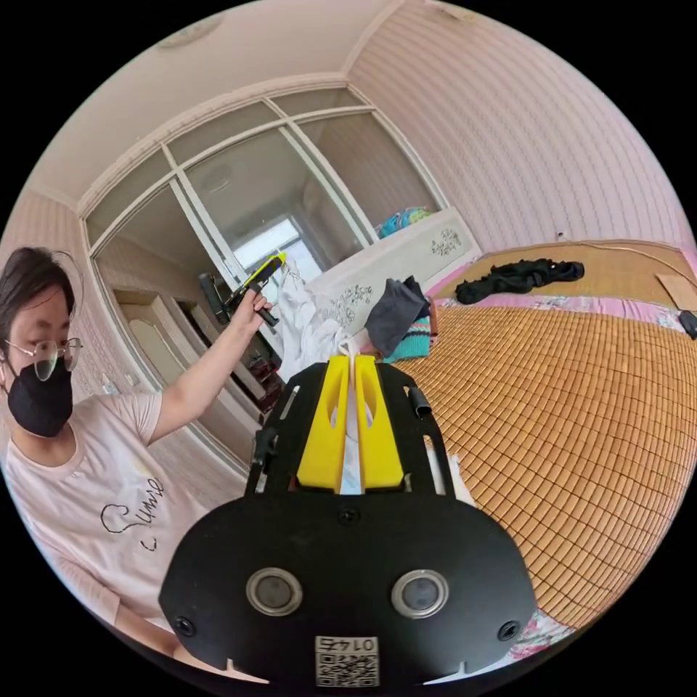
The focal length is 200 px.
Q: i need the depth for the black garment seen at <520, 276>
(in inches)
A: 32.8 inches
